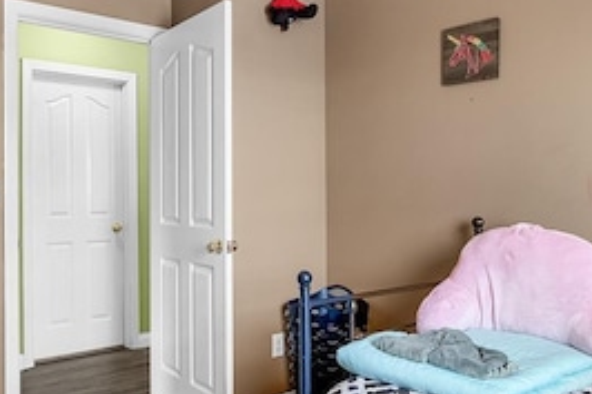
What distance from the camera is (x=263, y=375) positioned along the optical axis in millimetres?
2940

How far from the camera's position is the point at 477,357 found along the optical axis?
1.68m

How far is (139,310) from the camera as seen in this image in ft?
14.1

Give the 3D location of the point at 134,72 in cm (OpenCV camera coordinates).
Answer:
(-126, -95, 427)

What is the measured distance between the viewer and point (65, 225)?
4009mm

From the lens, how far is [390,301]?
2.87 m

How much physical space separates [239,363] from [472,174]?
56.7 inches

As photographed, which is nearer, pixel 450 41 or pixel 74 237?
pixel 450 41

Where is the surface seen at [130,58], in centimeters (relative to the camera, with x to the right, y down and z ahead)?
(-129, -104, 425)

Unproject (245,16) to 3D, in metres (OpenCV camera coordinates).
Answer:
(-0.28, -0.91, 2.92)

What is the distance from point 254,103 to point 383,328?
1.32m

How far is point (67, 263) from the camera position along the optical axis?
4016 mm

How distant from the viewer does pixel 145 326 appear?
14.2 ft

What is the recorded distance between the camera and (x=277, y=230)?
300 cm

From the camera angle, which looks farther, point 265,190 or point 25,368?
point 25,368

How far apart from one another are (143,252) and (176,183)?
1.69 metres

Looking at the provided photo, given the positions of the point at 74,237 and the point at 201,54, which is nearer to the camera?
the point at 201,54

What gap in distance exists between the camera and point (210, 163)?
104 inches

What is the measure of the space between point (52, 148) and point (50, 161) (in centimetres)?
10

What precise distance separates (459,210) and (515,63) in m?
0.65

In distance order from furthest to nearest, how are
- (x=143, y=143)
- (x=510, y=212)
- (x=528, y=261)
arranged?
(x=143, y=143) → (x=510, y=212) → (x=528, y=261)

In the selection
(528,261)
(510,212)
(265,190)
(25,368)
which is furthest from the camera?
(25,368)

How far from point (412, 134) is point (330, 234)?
74 cm
